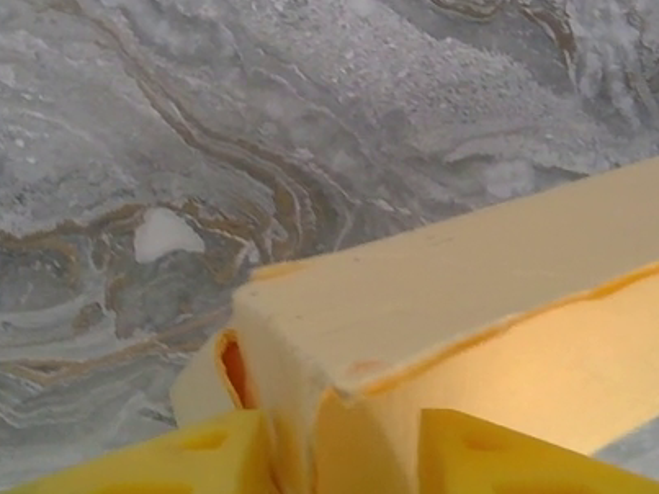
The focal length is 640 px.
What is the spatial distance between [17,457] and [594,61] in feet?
0.894

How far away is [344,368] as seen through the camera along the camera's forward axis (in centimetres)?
7.8

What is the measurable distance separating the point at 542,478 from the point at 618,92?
25.7 centimetres

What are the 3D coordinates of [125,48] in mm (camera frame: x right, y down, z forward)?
(-72, -70, 222)

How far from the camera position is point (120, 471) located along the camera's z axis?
7.3 cm

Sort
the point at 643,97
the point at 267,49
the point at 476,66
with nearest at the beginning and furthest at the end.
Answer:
the point at 267,49
the point at 476,66
the point at 643,97

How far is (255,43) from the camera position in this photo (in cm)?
23.8

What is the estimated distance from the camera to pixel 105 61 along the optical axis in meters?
0.218

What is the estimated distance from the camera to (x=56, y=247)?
7.69 inches

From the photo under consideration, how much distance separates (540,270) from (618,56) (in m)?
0.238

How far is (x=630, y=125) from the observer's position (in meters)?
0.280

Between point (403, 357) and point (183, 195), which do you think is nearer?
point (403, 357)

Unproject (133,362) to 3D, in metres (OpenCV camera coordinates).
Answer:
(-0.058, 0.034, 0.192)

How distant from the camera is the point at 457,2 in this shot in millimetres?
274

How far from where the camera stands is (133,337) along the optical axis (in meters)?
0.194

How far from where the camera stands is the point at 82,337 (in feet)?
0.623

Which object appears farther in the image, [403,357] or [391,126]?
[391,126]

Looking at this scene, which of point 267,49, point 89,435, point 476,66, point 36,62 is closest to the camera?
point 89,435

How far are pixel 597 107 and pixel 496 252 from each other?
205 mm

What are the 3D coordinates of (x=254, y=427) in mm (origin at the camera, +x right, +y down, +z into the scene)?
(-10, 23, 85)

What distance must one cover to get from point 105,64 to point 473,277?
0.169m

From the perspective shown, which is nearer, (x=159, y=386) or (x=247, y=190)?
(x=159, y=386)

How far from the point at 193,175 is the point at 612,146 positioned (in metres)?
0.179
